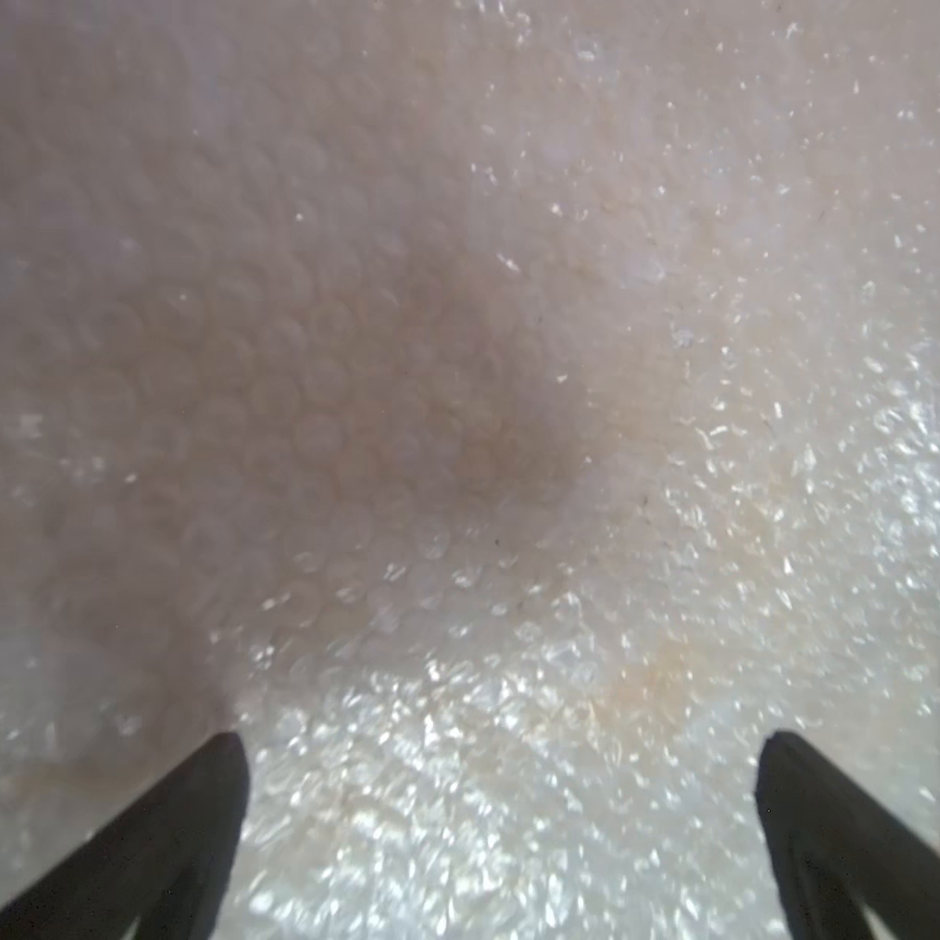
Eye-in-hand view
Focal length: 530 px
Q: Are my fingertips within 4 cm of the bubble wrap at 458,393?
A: Nope.
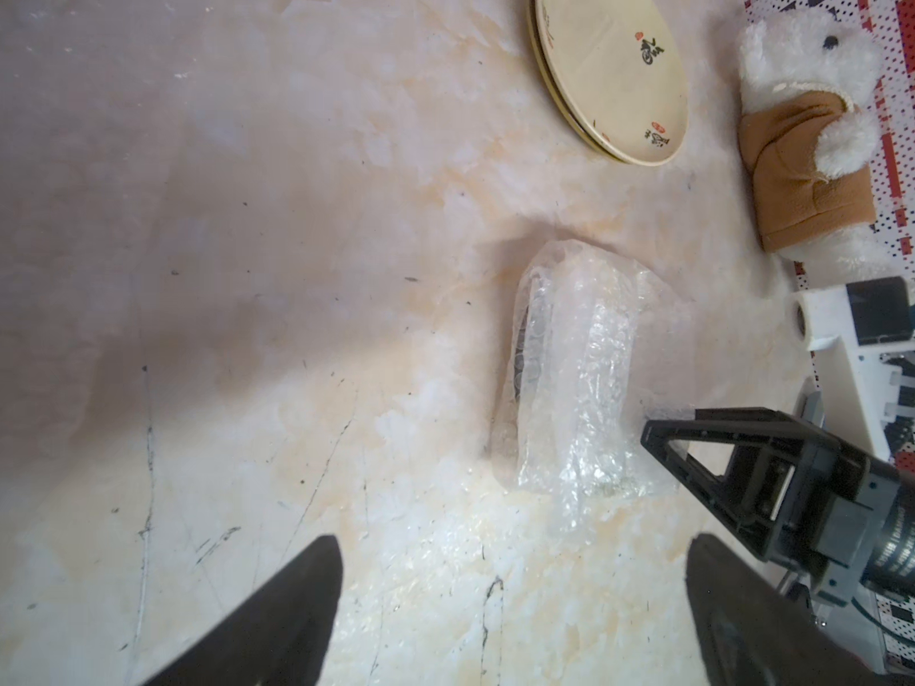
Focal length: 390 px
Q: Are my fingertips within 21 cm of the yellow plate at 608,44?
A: Nope.
